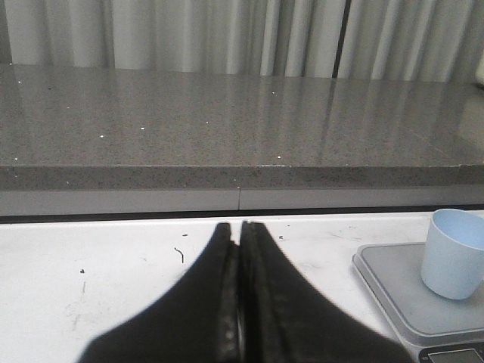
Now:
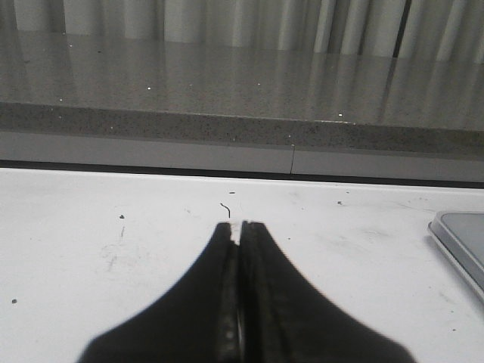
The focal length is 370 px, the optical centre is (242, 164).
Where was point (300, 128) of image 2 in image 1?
[244, 173]
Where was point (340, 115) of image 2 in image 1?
[279, 157]
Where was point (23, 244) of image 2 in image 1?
out of view
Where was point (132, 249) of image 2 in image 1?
[94, 305]
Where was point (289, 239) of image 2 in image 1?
hidden
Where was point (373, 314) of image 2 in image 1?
hidden
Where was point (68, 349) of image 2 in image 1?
out of view
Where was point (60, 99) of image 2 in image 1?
[15, 158]
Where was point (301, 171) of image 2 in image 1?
[247, 208]
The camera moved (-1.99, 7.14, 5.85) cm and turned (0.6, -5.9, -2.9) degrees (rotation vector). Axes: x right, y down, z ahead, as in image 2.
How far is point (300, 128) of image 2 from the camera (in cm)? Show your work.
In image 1: (244, 173)
Lens distortion: small
Without the rotation = (244, 173) rotated by (-0.6, 5.9, 2.9) degrees = (282, 178)
Parallax in y = 178 − 128 = 50 px
Pixels from centre = 178 − 164 = 14 px
Depth = (focal length × move down − pixels from centre × move ahead) ÷ parallax = (370 × 7.14 − 14 × 5.85) ÷ 50 = (2641.8 − 81.9) ÷ 50 = 2559.9 ÷ 50 = 51.2 cm
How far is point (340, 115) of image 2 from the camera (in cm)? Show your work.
In image 1: (279, 157)
Lens distortion: small
Without the rotation = (279, 157) rotated by (-0.6, 5.9, 2.9) degrees = (318, 164)
Parallax in y = 164 − 115 = 49 px
Pixels from centre = 164 − 164 = 0 px
Depth = (focal length × move down − pixels from centre × move ahead) ÷ parallax = (370 × 7.14 − 0 × 5.85) ÷ 49 = (2641.8 − 0) ÷ 49 = 2641.8 ÷ 49 = 53.9 cm
